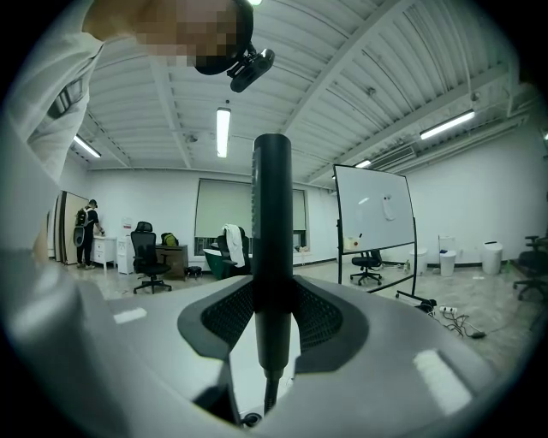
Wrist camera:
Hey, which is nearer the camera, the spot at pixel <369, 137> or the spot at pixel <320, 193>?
spot at pixel <369, 137>
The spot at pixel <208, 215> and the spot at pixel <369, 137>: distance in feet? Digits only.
13.8
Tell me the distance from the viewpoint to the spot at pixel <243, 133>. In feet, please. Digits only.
7.2
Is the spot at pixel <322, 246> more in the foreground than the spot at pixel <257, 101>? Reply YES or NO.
NO
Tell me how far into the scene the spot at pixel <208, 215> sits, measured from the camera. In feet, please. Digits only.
10.7
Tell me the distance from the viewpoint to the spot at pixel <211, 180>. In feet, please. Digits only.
11.1
